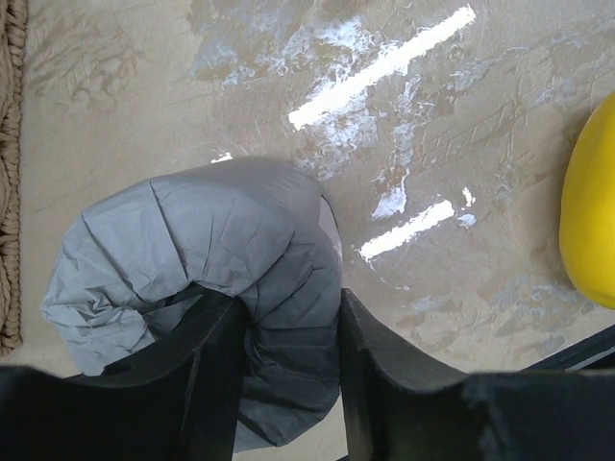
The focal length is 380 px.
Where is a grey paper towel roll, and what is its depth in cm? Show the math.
Location: (202, 259)
Edge pixels: (42, 302), (338, 306)
Size in pixels = sqrt((338 - 42)**2 + (306 - 302)**2) = 296 px
Actual size ~ 9.6 cm
Distance = focal length * actual size / size in pixels = 380 * 9.6 / 296 = 12.3 cm
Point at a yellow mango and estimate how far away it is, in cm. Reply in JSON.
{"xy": [591, 211], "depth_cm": 18.5}
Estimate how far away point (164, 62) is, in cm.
22.0
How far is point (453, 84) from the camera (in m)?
0.215
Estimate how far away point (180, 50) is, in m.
0.218
